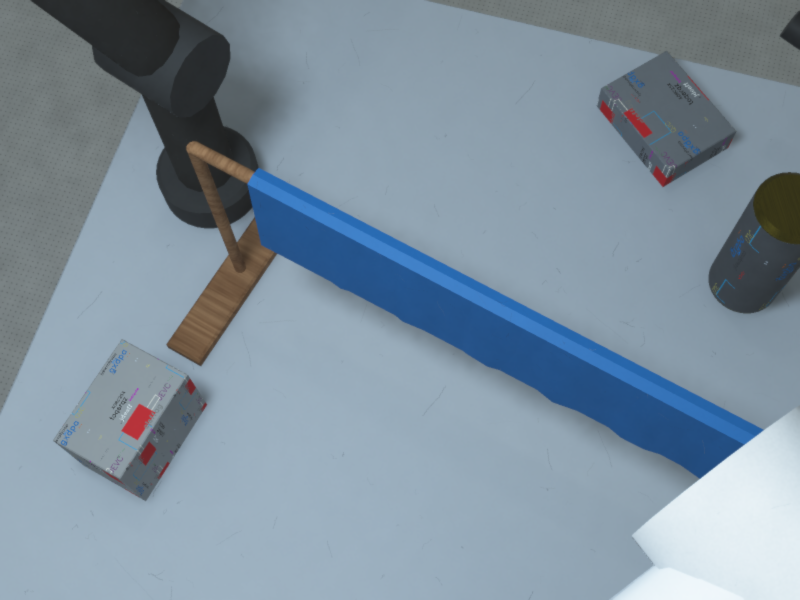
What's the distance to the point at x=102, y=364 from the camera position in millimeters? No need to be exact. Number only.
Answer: 837
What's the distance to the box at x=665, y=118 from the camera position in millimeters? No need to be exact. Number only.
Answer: 874
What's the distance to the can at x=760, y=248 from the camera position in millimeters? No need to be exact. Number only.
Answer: 744
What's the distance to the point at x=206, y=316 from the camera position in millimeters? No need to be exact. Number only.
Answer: 837
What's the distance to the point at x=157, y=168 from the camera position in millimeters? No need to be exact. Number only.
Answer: 862
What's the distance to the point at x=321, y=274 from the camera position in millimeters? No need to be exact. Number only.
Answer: 723
